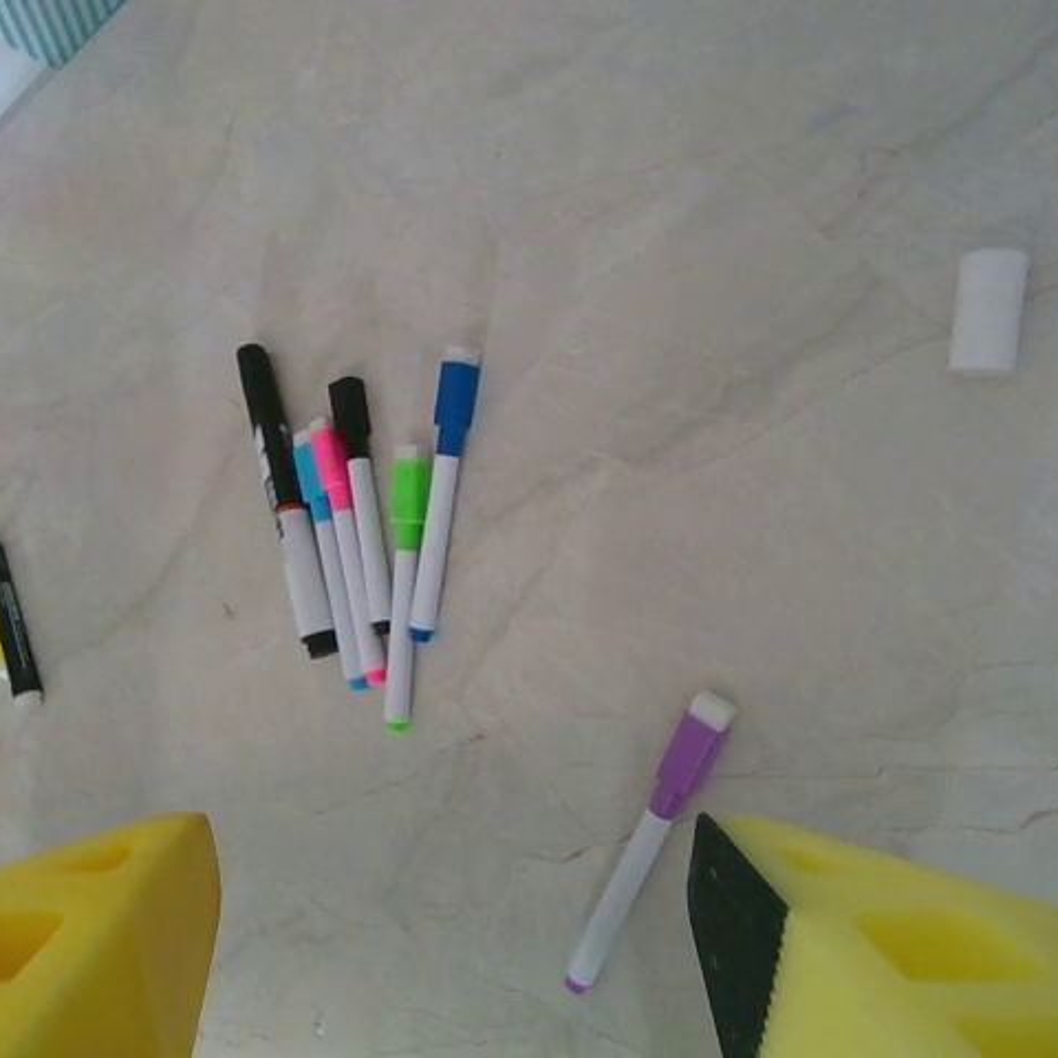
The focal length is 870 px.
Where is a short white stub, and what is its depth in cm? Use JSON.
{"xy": [992, 309], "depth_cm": 22.7}
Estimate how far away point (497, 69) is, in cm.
32.9
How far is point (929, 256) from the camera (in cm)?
23.9
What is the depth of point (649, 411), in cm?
28.8
